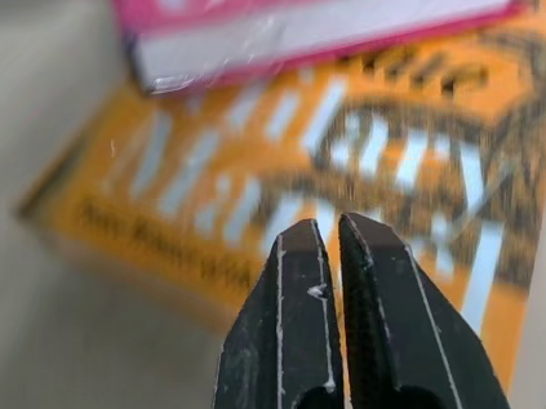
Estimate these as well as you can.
What distance is the surface at (313,57) from the camera at in centimetres? Digits only.
Answer: 18.8
What distance is the surface at (217,65) from the camera at in centimetres? Digits only.
Answer: 17.6
What distance is the surface at (522,106) from the camera at in centimetres? Digits only.
Answer: 17.9
